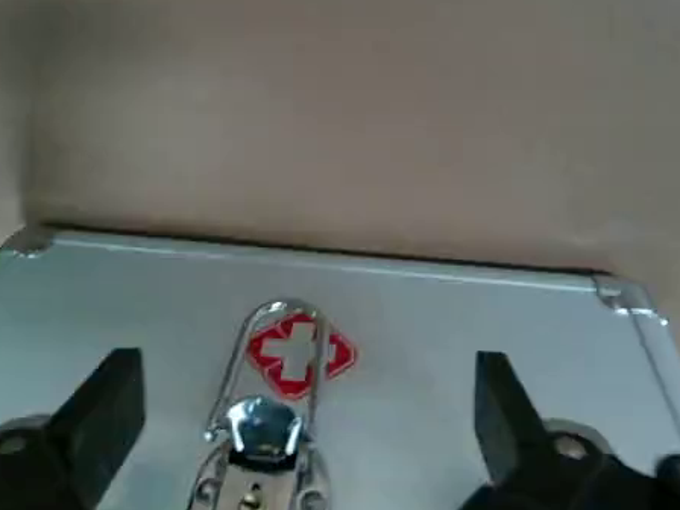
Question: Seen from my wrist camera, is the metal latch located at <266, 477> above or below my line, and how far?
Answer: 19 millimetres down

